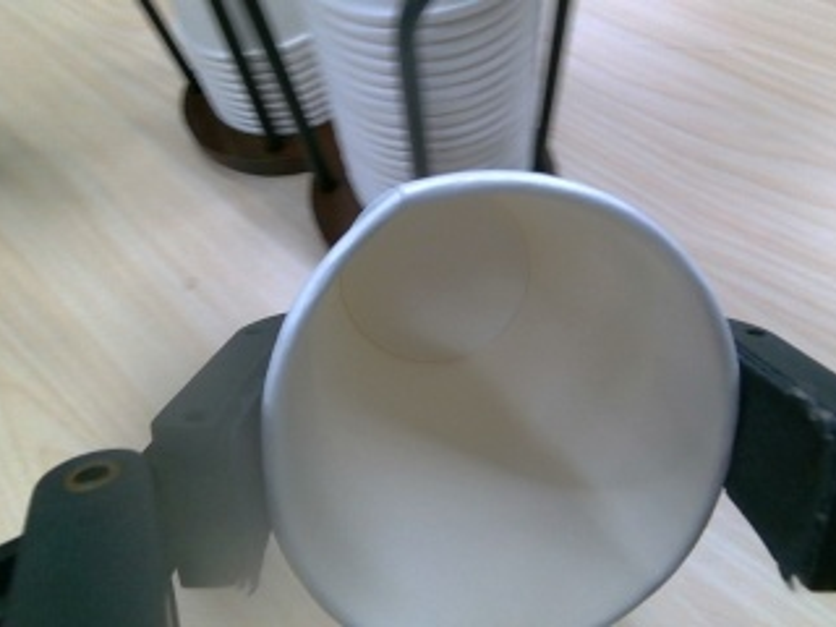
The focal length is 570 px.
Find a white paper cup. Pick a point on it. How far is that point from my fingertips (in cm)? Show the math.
Where the fingertips would meet: pixel (491, 345), depth ≈ 11.2 cm
White paper cup: pixel (497, 398), depth ≈ 12.7 cm
Forward = object depth - fingertip depth = 12.7 - 11.2 = 1.5 cm
Right of the fingertips ≈ 0.3 cm
Down from the fingertips ≈ 1.3 cm
Distance = sqrt(forward^2 + right^2 + down^2) = sqrt(1.5^2 + 0.3^2 + 1.3^2) = 2.0 cm
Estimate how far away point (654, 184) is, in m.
0.25
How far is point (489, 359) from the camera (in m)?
0.14
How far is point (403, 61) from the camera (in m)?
0.14
